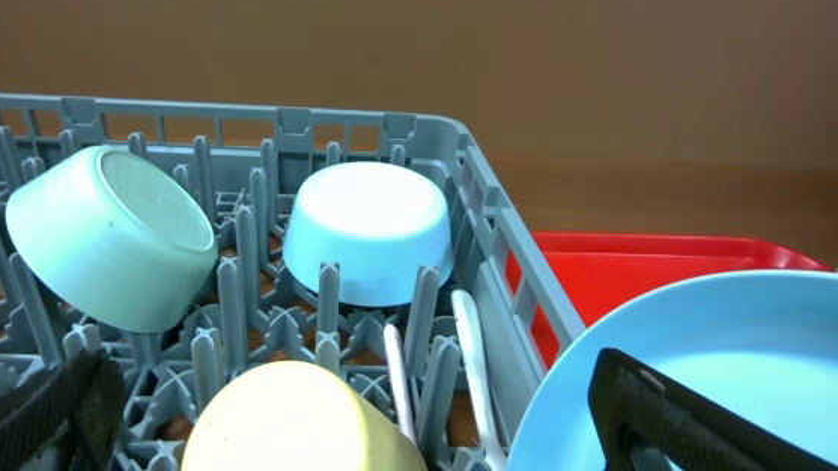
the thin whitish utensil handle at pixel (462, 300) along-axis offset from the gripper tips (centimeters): 18.1
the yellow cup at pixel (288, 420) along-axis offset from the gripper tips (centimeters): 2.8
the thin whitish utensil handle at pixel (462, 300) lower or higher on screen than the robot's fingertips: higher
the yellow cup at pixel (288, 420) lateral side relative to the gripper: left
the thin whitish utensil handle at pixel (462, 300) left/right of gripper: right
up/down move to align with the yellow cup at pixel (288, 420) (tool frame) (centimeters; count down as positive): 4.7
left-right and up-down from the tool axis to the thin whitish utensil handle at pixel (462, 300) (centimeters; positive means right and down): (6.7, 12.1)
